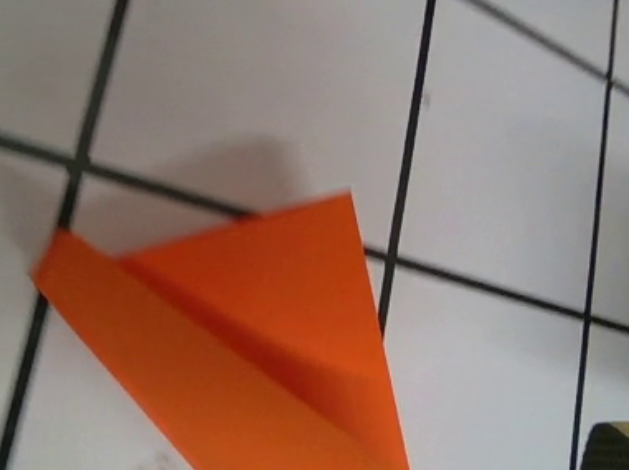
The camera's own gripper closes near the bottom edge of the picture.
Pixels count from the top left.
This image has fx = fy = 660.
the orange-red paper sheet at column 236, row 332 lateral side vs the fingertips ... Left
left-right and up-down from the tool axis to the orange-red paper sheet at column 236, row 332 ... Left by 0.012m and down by 0.027m
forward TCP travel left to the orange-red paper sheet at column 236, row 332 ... 0.064m
